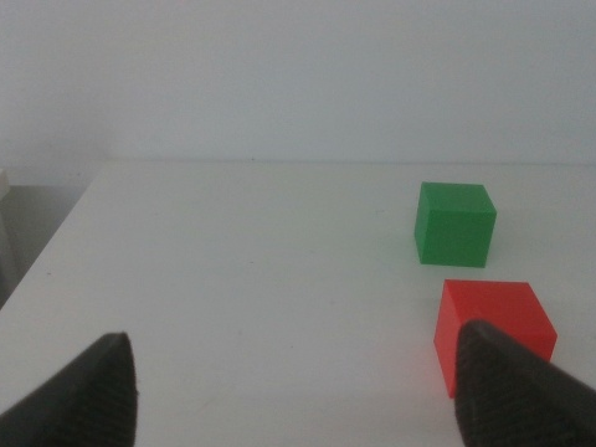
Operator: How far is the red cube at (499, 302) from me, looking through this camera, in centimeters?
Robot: 32.6
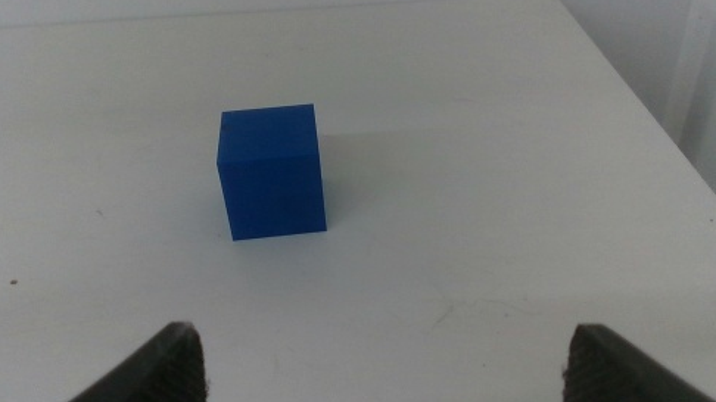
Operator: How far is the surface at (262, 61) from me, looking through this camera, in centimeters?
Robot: 53.3
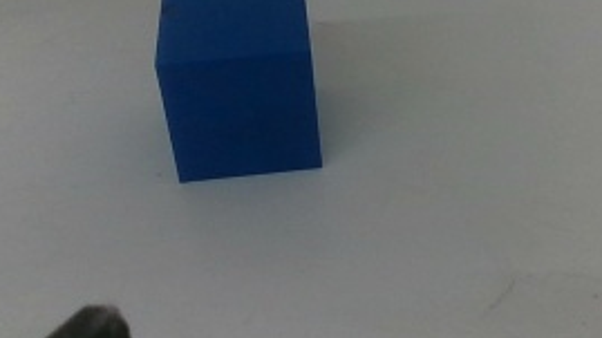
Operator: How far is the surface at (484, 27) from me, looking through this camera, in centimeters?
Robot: 42.0
